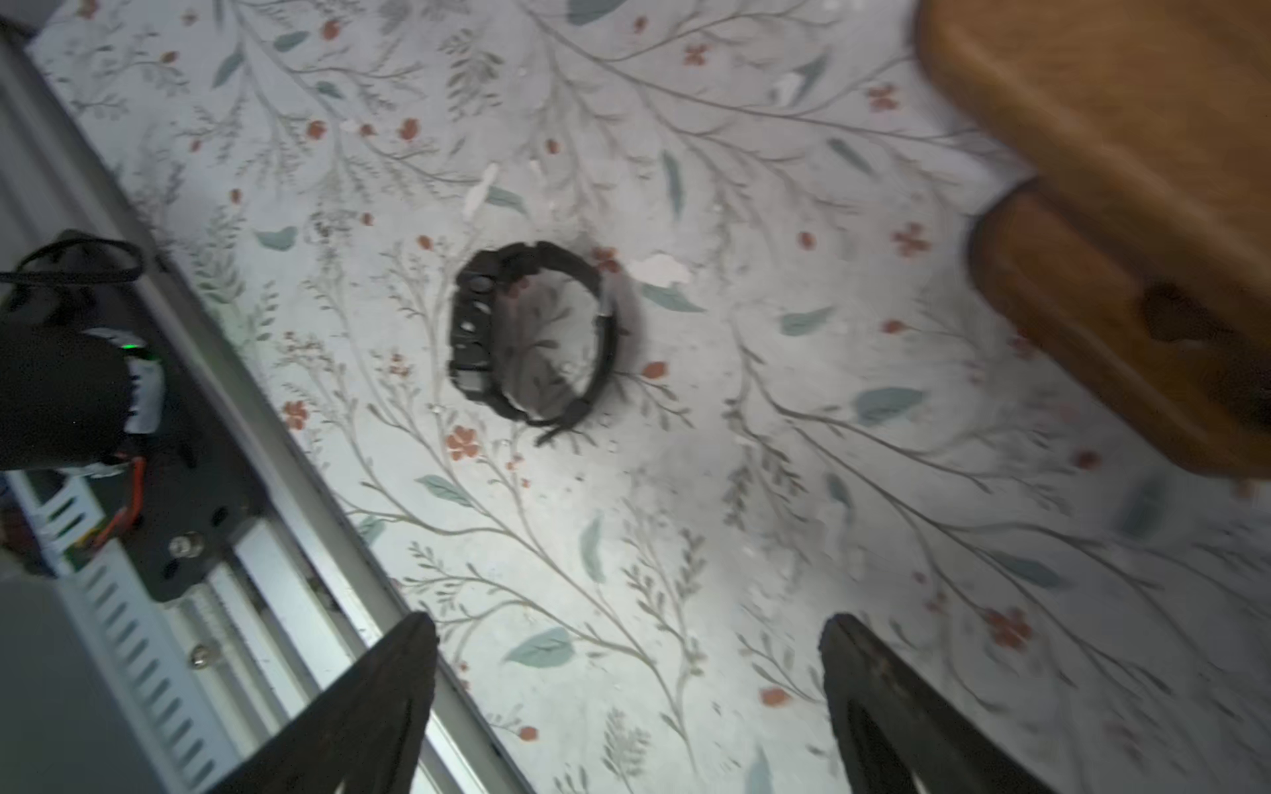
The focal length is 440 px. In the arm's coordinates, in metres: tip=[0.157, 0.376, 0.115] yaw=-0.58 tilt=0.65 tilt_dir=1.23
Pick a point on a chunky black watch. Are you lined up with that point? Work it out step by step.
Chunky black watch: at (496, 268)
Going straight down, the gripper lands at: (675, 556)
Error right in the image ≈ -0.063 m
Error up in the image ≈ 0.106 m
Image right, in the arm's axes = (cos(yaw), sin(yaw)) = (cos(-0.58), sin(-0.58)) = (0.836, -0.548)
Image up, in the arm's axes = (-sin(yaw), cos(yaw)) = (0.548, 0.836)
Move = error right · image right + error up · image up = -0.063 · (0.836, -0.548) + 0.106 · (0.548, 0.836) = (0.005, 0.123) m
Target = tip + move = (0.157, 0.376) + (0.005, 0.123) = (0.162, 0.499) m
Distance to move = √(0.005² + 0.123²) = 0.123 m
Lined up (within 0.02 m)? 0.123 ≥ 0.02, so no
